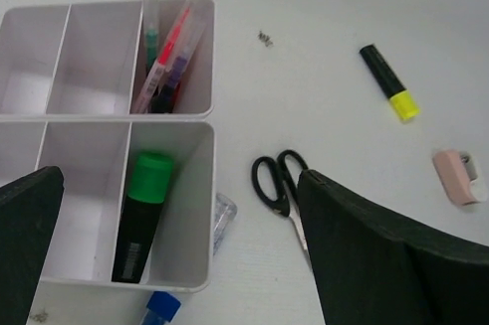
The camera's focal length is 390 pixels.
Question: Along the approach direction, how far is the yellow highlighter past the fingertips? No need to be exact.
Answer: about 10 in

Question: Should the jaws be shifted right to match up with the yellow highlighter? Yes or no?
Answer: yes

Question: How far is the white divided box located at (40, 124) laterally from where the fingertips are? No need to be exact.
Answer: 4 in to the left

Question: How far forward is the white divided box located at (40, 124), measured from the fingertips along where the gripper points? No need to be exact.
Answer: about 3 in

